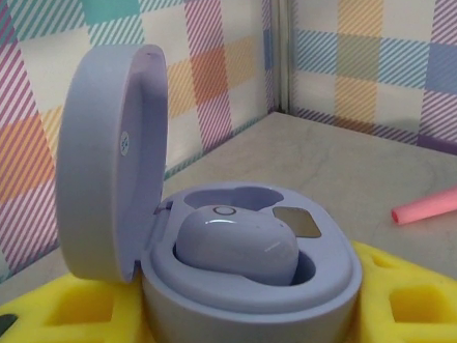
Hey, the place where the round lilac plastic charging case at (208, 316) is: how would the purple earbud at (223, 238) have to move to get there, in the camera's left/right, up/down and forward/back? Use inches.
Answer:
0.1 inches to the left, 0.3 inches down, 0.3 inches back
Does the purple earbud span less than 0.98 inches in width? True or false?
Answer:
True
